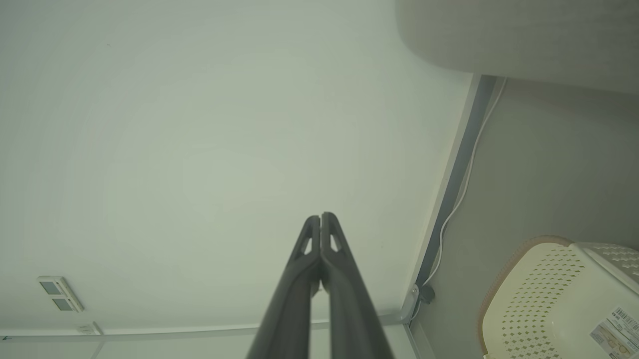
In terms of distance from the camera, by what margin does the spot at pixel (443, 300) exceed the spot at pixel (169, 202)? Use cm. Answer in JSON.

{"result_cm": 16.4}

Tell me the distance from the viewpoint to the spot at pixel (188, 295). Use cm. Answer in JSON.

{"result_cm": 88.1}

Give an estimate of the distance between the spot at pixel (188, 295) and the spot at pixel (537, 160). Use cm. Answer in JSON.

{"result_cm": 108.8}

